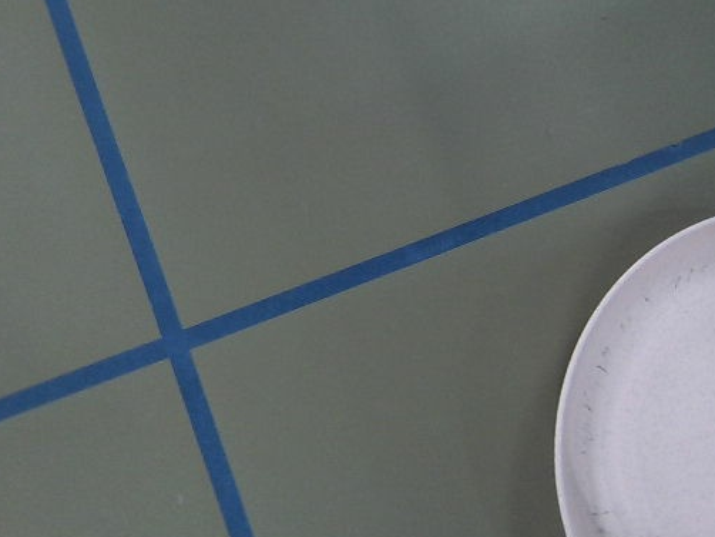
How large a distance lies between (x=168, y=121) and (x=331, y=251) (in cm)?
10.0

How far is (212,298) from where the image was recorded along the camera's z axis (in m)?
0.315

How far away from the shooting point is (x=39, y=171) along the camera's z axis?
0.320 metres

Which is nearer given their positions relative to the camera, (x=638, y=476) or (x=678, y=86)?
(x=638, y=476)

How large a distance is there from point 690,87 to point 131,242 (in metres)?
0.289

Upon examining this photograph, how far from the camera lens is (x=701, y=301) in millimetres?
314

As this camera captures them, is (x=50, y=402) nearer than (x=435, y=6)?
Yes

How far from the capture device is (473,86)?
329 mm

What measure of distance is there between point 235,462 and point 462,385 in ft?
0.361

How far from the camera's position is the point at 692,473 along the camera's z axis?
12.13 inches

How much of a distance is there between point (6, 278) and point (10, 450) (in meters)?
0.078

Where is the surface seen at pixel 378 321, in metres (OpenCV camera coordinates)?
(0.010, 0.025, 0.316)

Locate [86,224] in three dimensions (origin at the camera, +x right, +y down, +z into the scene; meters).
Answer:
(-0.127, -0.021, 0.318)

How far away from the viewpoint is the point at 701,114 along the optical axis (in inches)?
12.96

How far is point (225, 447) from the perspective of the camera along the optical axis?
30.9 cm

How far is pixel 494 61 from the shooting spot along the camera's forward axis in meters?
0.330

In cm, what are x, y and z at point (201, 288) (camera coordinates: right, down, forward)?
(-7.3, 0.9, 31.6)

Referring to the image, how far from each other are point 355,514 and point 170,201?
17.0cm

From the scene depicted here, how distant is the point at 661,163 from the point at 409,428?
0.183 m

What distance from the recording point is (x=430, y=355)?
12.38 inches
